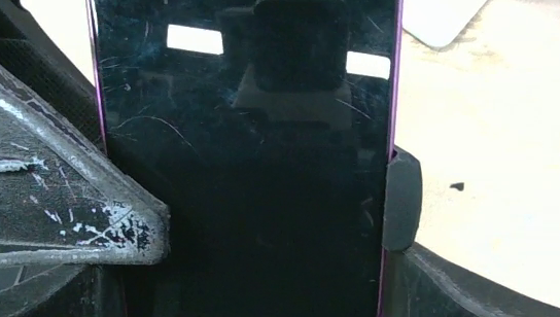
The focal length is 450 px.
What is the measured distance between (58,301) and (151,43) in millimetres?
59

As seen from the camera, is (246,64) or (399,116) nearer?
(246,64)

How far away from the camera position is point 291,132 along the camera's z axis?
0.106 meters

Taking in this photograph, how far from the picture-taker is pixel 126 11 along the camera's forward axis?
10.1 cm

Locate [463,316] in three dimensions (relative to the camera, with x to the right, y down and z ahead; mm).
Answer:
(33, 29, 81)

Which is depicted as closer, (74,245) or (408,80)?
(74,245)

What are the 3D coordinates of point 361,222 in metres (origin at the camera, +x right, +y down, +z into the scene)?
(0.020, 0.016, 0.111)

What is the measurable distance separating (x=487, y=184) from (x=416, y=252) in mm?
195

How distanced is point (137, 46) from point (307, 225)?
2.29 inches

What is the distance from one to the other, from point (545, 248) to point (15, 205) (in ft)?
0.937

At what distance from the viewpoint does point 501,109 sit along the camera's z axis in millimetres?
293

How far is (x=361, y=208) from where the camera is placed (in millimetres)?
110

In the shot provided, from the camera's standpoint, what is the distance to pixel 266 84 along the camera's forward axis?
0.104 meters

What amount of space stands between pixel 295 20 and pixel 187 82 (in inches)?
1.11

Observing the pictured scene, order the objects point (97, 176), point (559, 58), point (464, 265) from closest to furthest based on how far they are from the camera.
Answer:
point (97, 176), point (464, 265), point (559, 58)

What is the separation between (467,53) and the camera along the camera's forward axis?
0.992 feet

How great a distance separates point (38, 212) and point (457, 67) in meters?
0.274

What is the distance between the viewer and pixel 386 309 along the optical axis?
0.418ft

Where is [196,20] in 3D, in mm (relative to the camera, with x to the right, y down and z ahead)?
(-19, -31, 101)

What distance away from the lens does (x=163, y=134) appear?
10.6cm

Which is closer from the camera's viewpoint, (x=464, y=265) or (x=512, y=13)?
(x=464, y=265)

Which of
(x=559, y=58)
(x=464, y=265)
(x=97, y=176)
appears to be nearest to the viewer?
(x=97, y=176)

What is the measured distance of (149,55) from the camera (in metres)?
0.103
